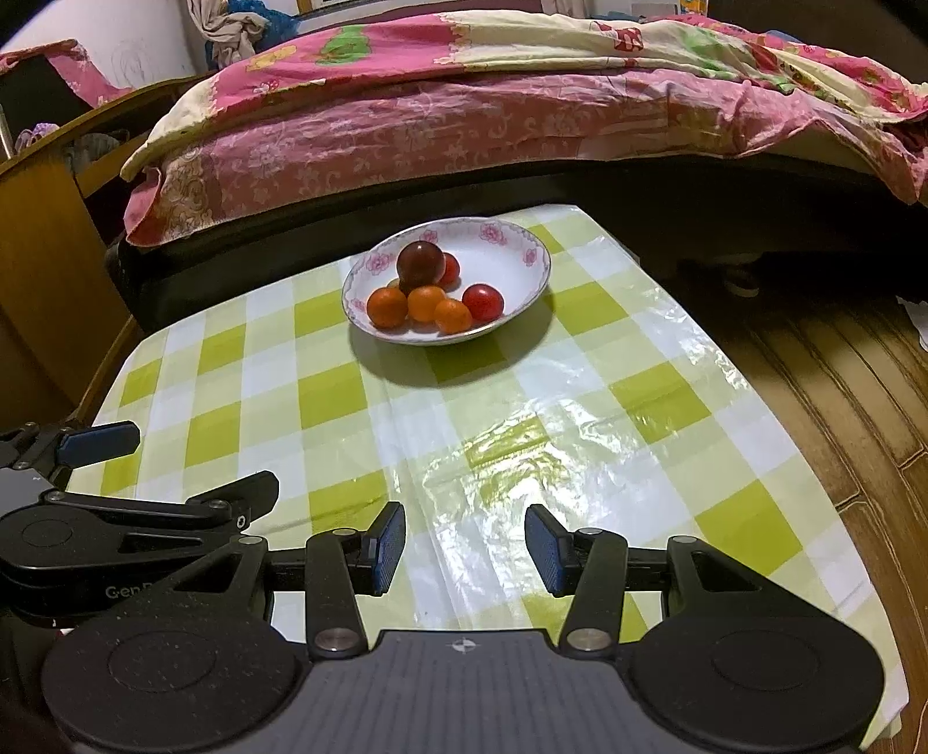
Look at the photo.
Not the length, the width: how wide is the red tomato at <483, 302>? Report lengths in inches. Around 1.1 inches
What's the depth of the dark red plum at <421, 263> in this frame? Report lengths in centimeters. Around 33.7 centimeters
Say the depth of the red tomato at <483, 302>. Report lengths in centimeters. Around 32.8 centimeters
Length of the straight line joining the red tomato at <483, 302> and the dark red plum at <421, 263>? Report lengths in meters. Around 0.063 meters
